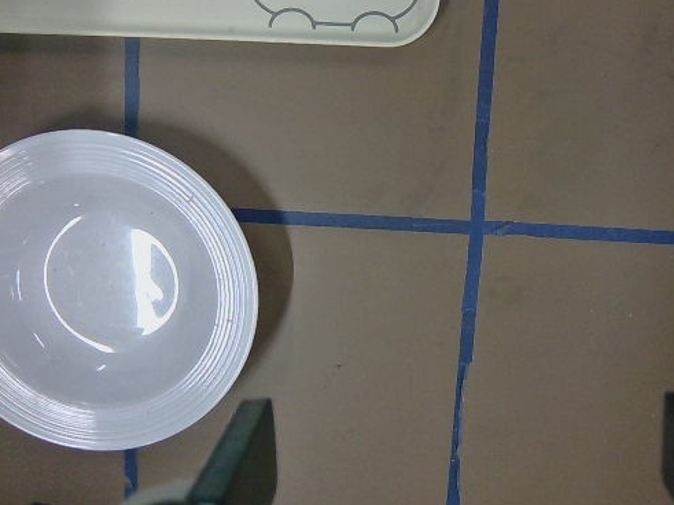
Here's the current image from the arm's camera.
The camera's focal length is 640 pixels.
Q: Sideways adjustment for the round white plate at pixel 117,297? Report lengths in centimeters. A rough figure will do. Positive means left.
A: 23
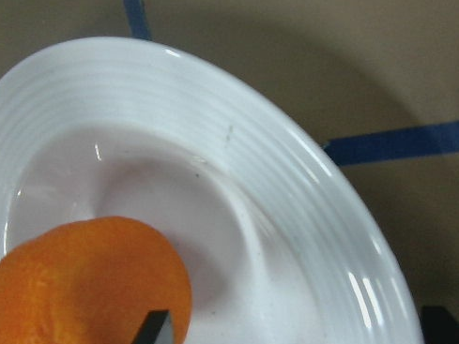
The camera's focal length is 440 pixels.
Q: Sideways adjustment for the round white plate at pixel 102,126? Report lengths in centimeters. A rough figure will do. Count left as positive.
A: 7
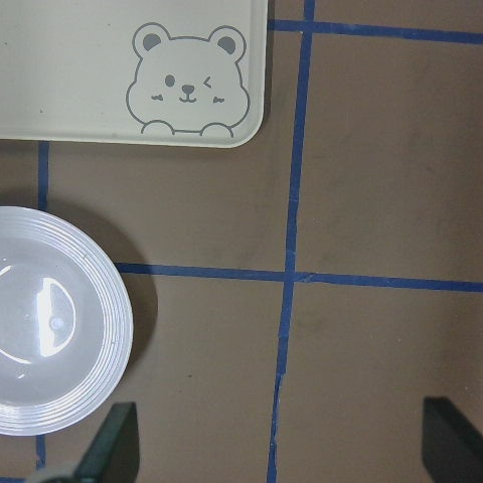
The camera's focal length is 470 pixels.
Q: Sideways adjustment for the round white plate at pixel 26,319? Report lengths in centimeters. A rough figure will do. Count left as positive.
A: 23
